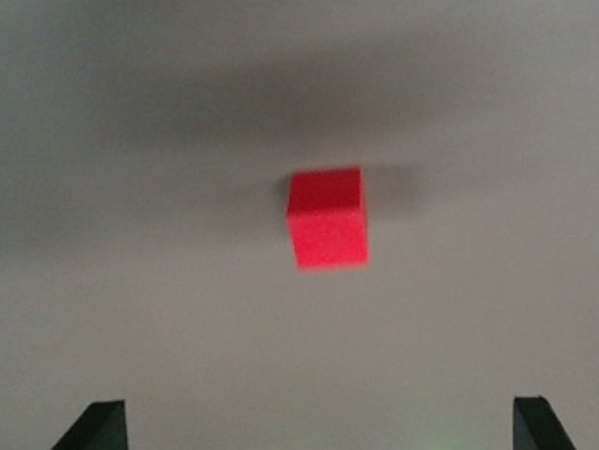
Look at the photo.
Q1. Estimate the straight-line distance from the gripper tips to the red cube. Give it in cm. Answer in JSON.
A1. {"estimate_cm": 14.4}

